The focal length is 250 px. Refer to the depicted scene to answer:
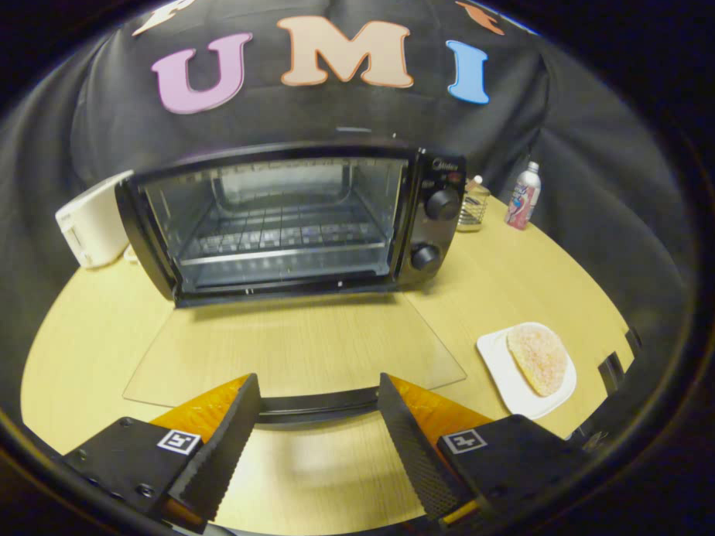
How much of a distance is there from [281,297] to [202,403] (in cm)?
19.2

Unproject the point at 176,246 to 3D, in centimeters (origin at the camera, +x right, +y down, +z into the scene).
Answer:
(-20.1, -3.1, 23.1)

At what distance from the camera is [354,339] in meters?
0.27

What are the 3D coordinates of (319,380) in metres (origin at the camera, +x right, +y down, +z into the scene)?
(-0.035, 0.126, 0.222)

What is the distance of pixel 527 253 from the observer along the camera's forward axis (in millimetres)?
467

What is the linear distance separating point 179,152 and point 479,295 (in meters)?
0.83

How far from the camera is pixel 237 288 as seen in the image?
0.26 meters

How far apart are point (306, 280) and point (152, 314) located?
0.22 meters

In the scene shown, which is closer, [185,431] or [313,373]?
[185,431]

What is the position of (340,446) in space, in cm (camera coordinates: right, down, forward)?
(-0.9, 17.9, 16.9)

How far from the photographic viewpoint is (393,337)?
274 millimetres

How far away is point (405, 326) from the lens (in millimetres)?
289

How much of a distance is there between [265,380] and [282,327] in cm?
7.5

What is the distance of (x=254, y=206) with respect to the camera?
1.285 ft

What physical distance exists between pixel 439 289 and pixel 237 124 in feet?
2.19

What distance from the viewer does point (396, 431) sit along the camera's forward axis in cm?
9.9

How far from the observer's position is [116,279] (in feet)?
0.94

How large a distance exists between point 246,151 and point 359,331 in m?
0.24

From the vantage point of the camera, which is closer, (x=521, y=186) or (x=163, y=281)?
(x=163, y=281)

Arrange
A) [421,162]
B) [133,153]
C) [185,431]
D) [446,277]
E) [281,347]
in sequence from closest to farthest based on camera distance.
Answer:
[185,431]
[421,162]
[281,347]
[446,277]
[133,153]

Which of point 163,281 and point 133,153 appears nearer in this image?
point 163,281

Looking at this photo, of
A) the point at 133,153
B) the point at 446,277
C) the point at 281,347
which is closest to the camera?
the point at 281,347

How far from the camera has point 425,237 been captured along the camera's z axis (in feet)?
0.90
